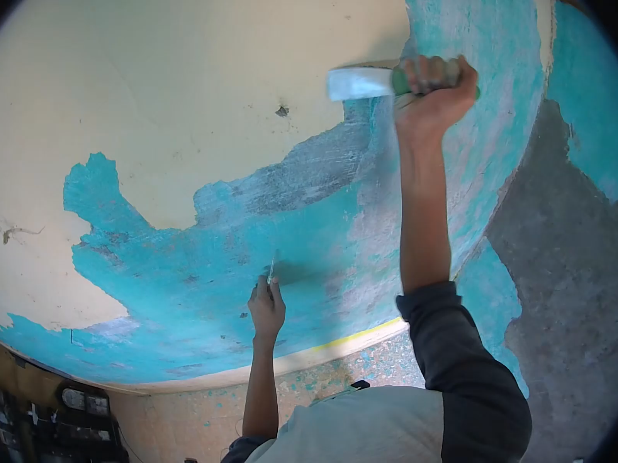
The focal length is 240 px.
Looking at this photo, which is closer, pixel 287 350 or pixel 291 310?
pixel 291 310

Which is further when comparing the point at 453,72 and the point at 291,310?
the point at 291,310

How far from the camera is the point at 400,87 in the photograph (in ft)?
0.71

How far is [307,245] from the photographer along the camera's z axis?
0.49m

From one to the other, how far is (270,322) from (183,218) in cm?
27.1

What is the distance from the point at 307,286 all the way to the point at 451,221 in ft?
1.56

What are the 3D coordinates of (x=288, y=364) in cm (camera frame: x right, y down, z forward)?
(-13.8, 92.8, 146.6)

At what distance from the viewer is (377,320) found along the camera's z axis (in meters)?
1.26

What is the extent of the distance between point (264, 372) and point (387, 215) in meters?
0.42

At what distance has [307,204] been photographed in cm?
40.5

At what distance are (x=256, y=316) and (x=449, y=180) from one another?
529 millimetres

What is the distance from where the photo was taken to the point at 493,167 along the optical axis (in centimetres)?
49.1

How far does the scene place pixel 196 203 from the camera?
12.75 inches

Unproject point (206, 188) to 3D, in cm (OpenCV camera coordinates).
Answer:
(-14.5, -6.2, 31.3)

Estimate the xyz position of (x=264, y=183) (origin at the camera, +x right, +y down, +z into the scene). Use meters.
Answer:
(-0.065, -0.071, 0.344)

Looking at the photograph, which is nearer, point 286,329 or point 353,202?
point 353,202

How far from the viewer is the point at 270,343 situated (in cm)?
45.8

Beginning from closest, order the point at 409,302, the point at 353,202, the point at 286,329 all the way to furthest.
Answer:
the point at 409,302 < the point at 353,202 < the point at 286,329

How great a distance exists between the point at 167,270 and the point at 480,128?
2.352ft

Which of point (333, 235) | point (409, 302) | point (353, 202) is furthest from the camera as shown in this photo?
point (333, 235)

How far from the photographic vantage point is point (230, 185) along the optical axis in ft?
1.07

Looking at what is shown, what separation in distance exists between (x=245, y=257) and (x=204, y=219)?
0.438 ft

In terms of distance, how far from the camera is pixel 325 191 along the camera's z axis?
0.40 m
